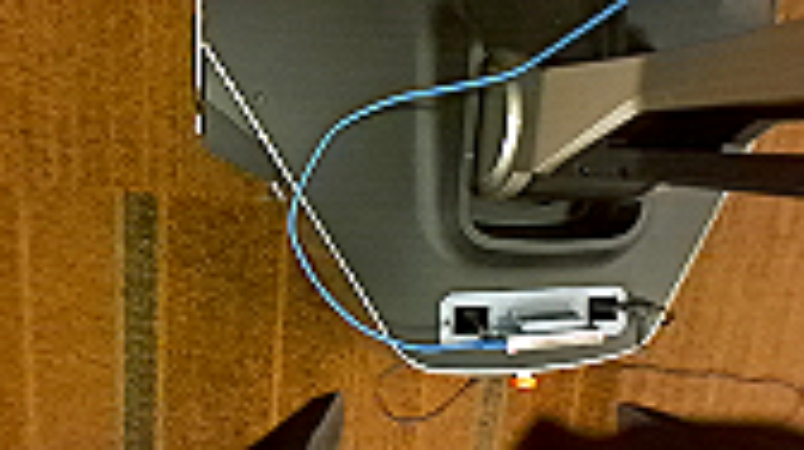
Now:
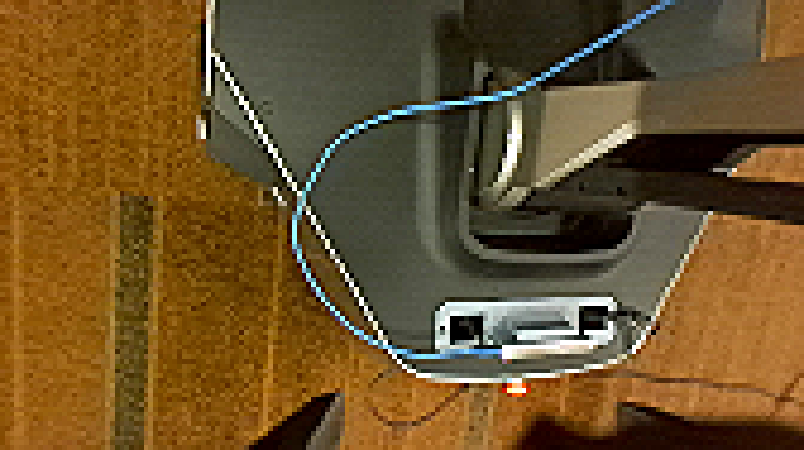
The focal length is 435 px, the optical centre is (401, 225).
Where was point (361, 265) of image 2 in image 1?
[361, 259]
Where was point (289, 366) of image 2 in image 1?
[297, 361]
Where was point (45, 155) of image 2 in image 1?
[49, 155]
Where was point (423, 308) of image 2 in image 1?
[427, 299]
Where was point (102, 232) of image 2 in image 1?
[108, 231]
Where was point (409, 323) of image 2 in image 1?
[412, 314]
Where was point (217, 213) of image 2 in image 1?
[220, 209]
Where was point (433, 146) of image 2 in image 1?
[430, 132]
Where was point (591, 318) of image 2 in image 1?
[600, 308]
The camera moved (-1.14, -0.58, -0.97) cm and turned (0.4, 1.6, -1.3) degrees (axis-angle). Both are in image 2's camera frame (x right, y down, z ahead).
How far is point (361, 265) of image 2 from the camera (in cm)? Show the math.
Same point in image 1: (361, 259)
Lens distortion: small
Without the rotation = (361, 259) rotated by (-0.4, -1.6, 1.3) degrees = (348, 261)
Shift in x = 348 - 361 = -13 px
Pixels from centre = 348 - 401 = -53 px
Depth = (focal length · move right - pixels from centre · move ahead) / shift = (435 · (-1.14) - (-53) · (-0.97)) / (-13) = (-495.9 - 51.41) / (-13) = -547.31 / (-13) = 42.1 cm
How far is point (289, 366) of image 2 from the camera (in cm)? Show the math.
Same point in image 1: (297, 361)
Lens distortion: small
Without the rotation = (297, 361) rotated by (-0.4, -1.6, 1.3) degrees = (281, 363)
Shift in x = 281 - 289 = -8 px, too small to triangulate
Depth by eye ≈ 75.1 cm
